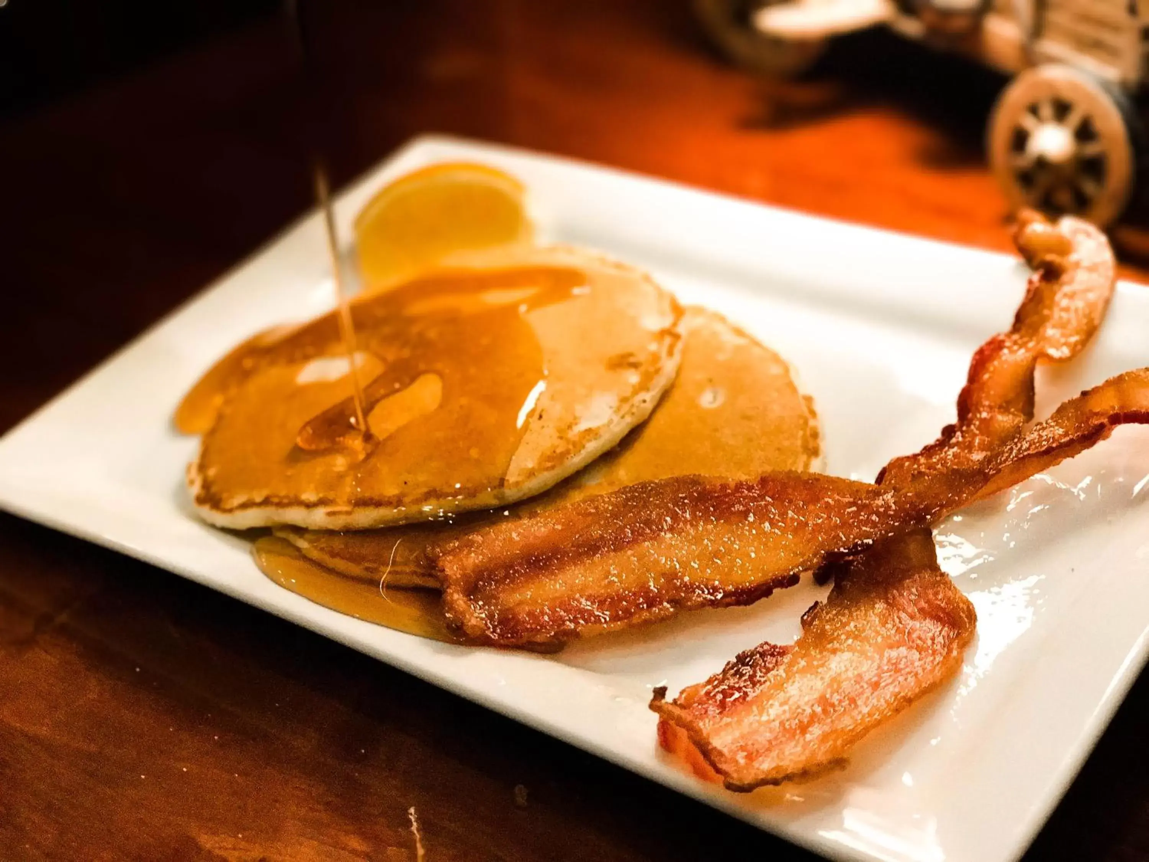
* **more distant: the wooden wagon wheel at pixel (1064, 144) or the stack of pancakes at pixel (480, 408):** the wooden wagon wheel
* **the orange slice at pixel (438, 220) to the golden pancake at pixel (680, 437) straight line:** 12.1 cm
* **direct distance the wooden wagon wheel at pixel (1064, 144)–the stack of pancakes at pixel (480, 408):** 18.5 cm
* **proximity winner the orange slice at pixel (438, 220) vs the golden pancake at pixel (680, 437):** the golden pancake
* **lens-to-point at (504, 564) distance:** 32.1 cm
